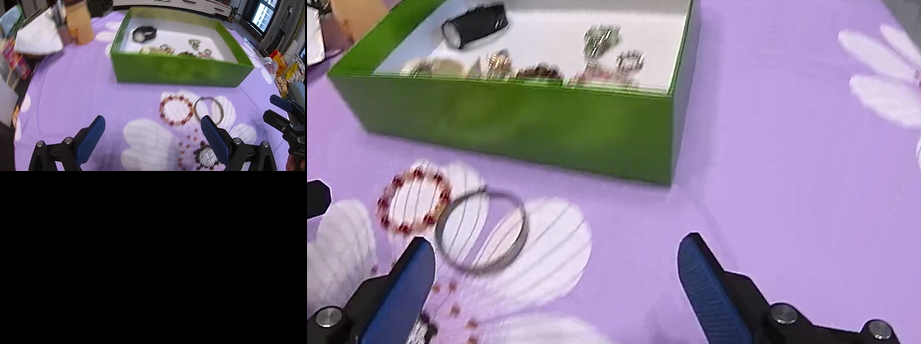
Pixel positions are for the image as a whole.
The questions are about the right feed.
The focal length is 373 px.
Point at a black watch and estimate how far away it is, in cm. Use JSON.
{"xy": [477, 27], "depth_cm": 36.1}
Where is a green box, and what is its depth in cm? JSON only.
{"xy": [516, 118], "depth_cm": 21.7}
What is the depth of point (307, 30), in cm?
43.3
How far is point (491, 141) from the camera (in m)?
0.248
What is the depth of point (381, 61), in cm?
32.6
